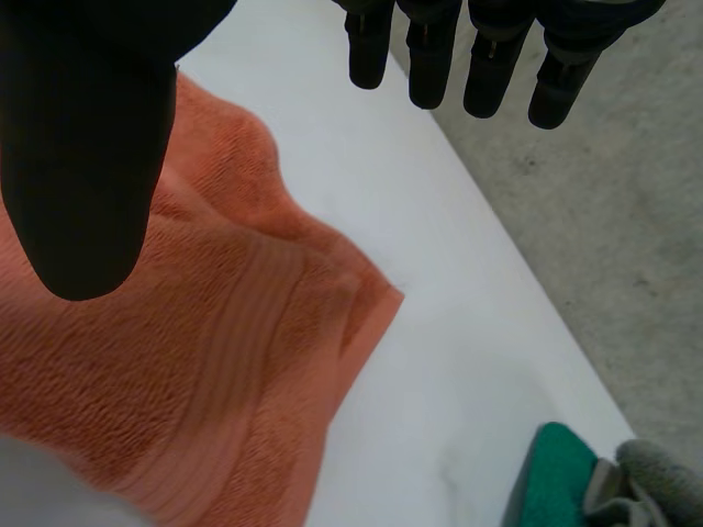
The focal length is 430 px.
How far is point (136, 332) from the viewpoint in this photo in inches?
6.09

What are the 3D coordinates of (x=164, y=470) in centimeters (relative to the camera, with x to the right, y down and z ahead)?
(-6.0, 6.9, 14.1)

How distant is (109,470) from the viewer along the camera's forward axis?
0.439 ft

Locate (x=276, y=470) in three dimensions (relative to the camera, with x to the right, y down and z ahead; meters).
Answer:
(-0.028, 0.083, 0.169)

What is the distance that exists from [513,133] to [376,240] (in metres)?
0.34

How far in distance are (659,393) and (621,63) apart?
1.333ft

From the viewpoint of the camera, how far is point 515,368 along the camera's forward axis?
1.371 ft

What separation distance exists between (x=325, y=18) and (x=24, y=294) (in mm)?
520

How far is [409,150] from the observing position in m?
0.51

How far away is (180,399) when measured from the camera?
15.2cm

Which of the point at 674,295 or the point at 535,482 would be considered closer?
the point at 535,482

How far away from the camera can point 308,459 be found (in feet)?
0.60

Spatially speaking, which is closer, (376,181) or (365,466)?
(365,466)

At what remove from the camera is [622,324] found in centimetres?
54.9

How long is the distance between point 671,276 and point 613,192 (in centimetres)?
11.9

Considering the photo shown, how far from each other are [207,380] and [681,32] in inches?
23.19

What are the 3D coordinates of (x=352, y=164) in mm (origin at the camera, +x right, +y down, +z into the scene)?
(4, -88, 398)

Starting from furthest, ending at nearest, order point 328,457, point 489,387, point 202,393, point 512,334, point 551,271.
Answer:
1. point 551,271
2. point 512,334
3. point 489,387
4. point 328,457
5. point 202,393

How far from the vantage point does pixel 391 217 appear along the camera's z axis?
399 millimetres

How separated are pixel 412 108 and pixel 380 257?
325mm

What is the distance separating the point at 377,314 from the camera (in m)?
0.30

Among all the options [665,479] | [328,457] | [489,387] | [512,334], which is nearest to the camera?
[328,457]

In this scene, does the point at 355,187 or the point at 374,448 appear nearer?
the point at 374,448
